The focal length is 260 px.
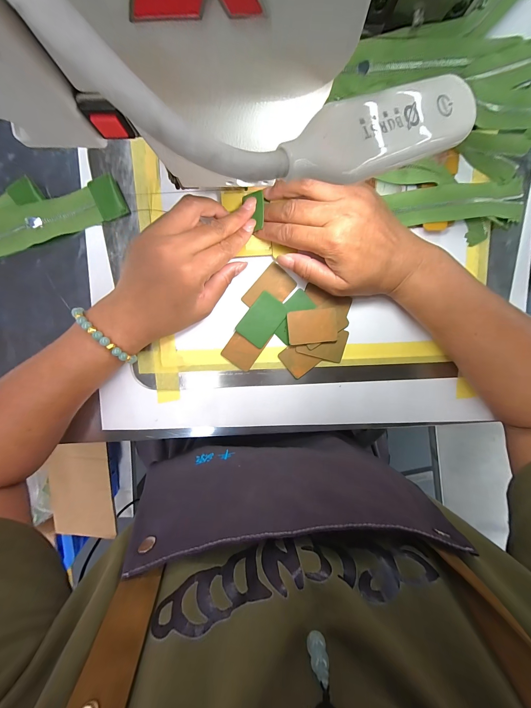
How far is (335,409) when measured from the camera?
0.959 feet

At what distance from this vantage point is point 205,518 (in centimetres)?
19.5

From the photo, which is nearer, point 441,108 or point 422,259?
point 441,108

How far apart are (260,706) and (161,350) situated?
0.250 meters

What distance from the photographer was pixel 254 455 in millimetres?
258

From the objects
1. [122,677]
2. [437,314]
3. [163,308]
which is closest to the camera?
[122,677]

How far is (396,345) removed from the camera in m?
0.286

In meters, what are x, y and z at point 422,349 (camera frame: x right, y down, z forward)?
(0.175, -0.005, 0.292)

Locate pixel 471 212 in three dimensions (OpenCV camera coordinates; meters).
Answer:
(0.207, -0.142, 0.263)

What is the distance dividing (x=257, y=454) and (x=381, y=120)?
0.829 feet

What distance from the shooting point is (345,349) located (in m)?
0.286

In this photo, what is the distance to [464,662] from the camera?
0.449ft

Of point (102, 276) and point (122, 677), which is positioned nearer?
point (122, 677)

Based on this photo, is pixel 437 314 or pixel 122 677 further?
pixel 437 314

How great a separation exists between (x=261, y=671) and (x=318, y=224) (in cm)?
28.9

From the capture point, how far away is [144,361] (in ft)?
0.901

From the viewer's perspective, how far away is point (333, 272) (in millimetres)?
240

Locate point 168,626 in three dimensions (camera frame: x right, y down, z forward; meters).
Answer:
(-0.057, 0.159, 0.153)

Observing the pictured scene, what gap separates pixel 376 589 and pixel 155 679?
0.135m

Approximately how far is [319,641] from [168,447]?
1.078 ft

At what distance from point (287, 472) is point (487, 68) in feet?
1.359

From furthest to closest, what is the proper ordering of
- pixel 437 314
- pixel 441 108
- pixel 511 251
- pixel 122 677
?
1. pixel 511 251
2. pixel 437 314
3. pixel 122 677
4. pixel 441 108

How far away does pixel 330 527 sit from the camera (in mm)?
177
